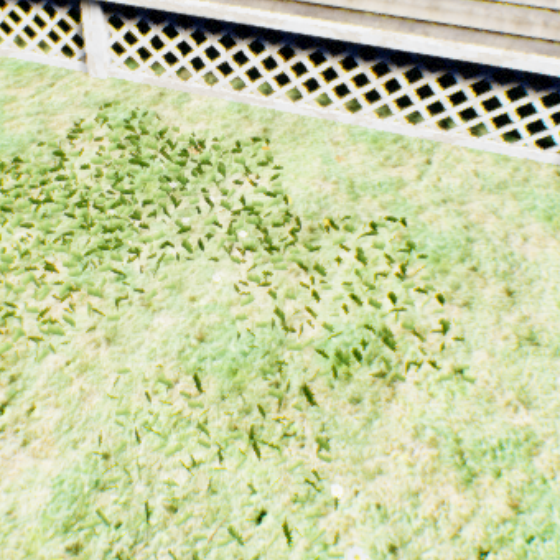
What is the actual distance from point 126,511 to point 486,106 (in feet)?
17.7

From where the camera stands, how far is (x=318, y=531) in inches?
121

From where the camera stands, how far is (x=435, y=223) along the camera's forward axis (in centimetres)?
477

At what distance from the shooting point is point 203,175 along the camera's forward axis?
4692 millimetres

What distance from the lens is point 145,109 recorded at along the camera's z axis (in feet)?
16.5

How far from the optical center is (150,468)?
315 cm

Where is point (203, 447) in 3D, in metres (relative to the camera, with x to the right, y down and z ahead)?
(-0.48, 0.95, 3.28)

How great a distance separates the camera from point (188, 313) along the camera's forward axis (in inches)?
150

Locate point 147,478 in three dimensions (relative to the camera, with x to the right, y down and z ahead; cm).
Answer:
(-77, 109, 312)

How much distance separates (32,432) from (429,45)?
4276 millimetres

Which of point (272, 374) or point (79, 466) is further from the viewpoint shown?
point (272, 374)

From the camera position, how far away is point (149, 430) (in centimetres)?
327

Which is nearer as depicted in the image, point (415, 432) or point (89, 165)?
point (415, 432)

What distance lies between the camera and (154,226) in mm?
4232

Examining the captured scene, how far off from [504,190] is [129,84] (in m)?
3.91

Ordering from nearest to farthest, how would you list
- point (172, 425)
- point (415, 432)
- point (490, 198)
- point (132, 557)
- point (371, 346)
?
point (132, 557)
point (172, 425)
point (415, 432)
point (371, 346)
point (490, 198)

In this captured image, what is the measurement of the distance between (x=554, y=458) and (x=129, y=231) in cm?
313

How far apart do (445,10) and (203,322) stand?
10.7 ft

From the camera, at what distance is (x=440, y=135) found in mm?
5455

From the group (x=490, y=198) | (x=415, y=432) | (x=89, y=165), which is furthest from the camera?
(x=490, y=198)

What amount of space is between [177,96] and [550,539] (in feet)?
15.2

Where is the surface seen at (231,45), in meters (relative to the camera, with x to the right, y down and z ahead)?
(-0.60, -2.95, 6.22)

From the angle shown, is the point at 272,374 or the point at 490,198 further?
the point at 490,198
